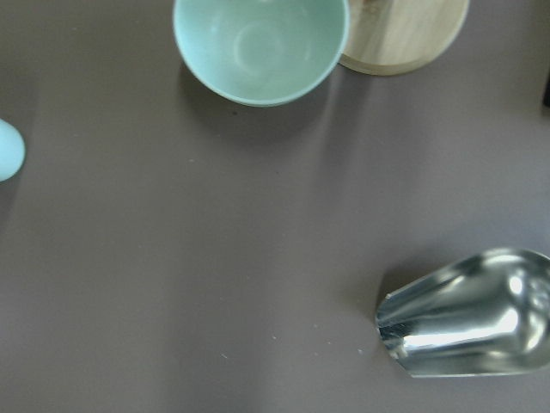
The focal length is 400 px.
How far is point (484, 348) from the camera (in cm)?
31.9
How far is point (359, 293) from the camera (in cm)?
34.8
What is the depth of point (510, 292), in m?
0.319
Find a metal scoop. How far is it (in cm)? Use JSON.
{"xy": [464, 314], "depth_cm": 32.4}
